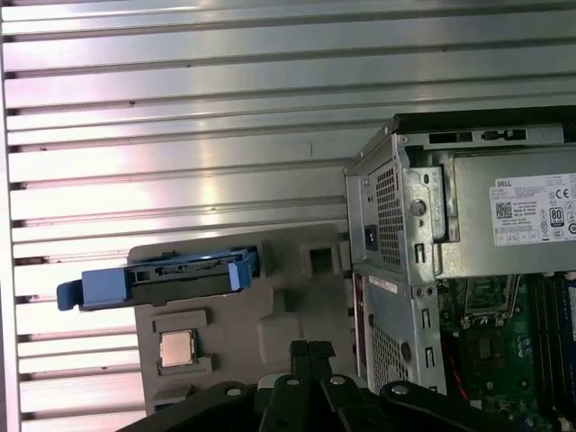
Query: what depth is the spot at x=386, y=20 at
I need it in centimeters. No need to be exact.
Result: 39 cm
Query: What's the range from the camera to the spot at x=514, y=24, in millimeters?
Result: 397 mm
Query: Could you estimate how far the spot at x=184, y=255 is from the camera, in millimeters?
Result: 369 mm
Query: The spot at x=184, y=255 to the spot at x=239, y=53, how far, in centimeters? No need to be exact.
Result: 23 cm
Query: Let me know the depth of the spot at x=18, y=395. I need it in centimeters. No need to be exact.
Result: 37 cm
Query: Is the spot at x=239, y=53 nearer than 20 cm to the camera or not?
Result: no
